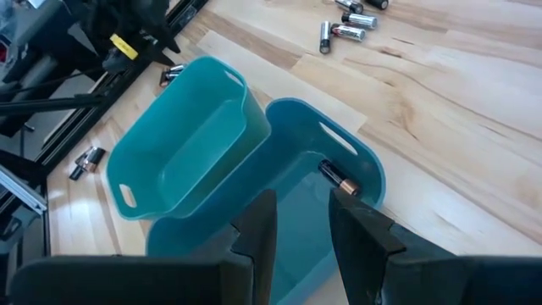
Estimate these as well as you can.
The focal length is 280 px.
[request] Should the TCP slide left or right to align with the teal bin at (201, 126)?
[reply] To grasp the teal bin at (201, 126), the jaws have to slide left.
[request] Lateral offset direction of the dark Duracell battery at (330, 170) relative to the TCP: left or right?
[reply] To center on the dark Duracell battery at (330, 170), the arm must translate right.
[request] gripper pushed 50 cm where it points... still short of the teal bin at (201, 126)?
[reply] No.
[request] How much more forward travel do the fingers need to be level with the dark Duracell battery at (330, 170)? No need to be exact.
[reply] The approach-axis offset between the TCP and the dark Duracell battery at (330, 170) is 16 cm.
